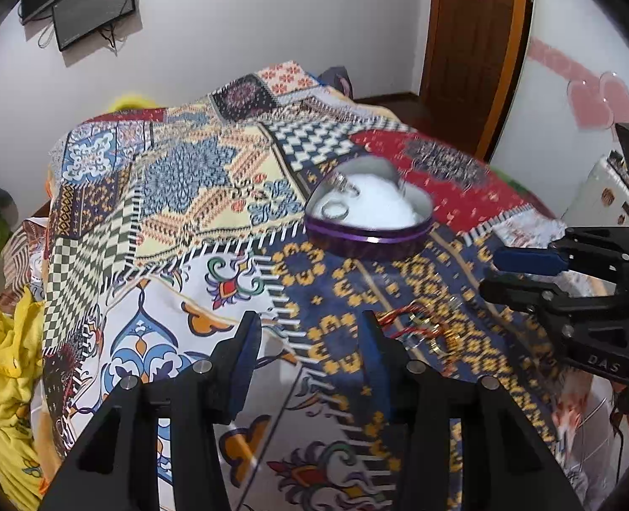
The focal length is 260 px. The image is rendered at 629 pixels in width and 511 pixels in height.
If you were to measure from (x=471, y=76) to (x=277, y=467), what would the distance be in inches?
80.74

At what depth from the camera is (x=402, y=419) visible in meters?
0.064

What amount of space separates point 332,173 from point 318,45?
1.487 m

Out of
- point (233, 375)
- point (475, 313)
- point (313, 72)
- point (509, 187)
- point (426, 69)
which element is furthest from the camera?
point (426, 69)

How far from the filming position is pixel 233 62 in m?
1.008

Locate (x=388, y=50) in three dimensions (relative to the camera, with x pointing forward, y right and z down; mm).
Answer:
(1372, 543, -1472)

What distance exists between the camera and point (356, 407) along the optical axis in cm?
12.6

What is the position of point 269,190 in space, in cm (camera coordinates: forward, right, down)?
(24.9, -4.5, -6.4)

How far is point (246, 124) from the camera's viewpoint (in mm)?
326

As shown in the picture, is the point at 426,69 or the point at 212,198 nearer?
the point at 212,198

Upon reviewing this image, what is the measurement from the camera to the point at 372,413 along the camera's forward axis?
125 mm

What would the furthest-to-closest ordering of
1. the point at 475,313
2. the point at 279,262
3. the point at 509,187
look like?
1. the point at 509,187
2. the point at 279,262
3. the point at 475,313

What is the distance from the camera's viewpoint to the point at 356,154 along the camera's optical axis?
27.6cm

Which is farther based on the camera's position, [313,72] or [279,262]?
[313,72]

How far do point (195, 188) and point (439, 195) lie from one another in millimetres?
245

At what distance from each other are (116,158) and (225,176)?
0.335 metres

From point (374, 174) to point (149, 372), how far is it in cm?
23.8

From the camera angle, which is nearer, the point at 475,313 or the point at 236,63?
the point at 475,313

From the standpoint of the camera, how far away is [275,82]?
566 mm

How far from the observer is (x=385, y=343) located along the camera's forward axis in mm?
93

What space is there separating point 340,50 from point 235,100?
1165 millimetres

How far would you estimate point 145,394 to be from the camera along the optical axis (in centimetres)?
6.2

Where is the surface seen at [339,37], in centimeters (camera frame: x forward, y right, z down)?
(115.4, 15.7, -132.4)
